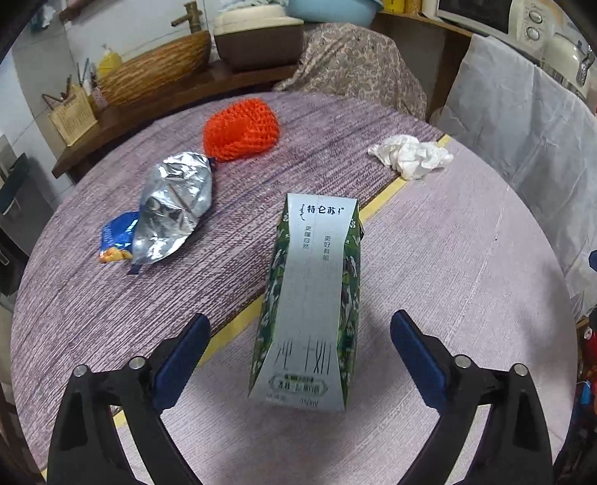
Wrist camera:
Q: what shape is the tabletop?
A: It's round.
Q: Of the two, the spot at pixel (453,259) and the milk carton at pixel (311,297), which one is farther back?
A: The spot at pixel (453,259)
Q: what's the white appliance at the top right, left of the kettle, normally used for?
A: It looks like a microwave, which is used to heat up food.
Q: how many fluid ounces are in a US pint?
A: There are 16 US fluid ounces in a US pint.
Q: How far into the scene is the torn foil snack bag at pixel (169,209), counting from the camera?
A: 15.6 cm
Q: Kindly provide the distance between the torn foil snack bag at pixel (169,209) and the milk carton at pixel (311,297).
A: 12.4 cm
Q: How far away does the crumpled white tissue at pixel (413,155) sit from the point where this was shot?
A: 20.2 cm
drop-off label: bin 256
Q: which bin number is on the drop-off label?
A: Bin 256
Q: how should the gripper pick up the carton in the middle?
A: Grip it gently across its narrow sides so the cardboard doesn't get crushed.
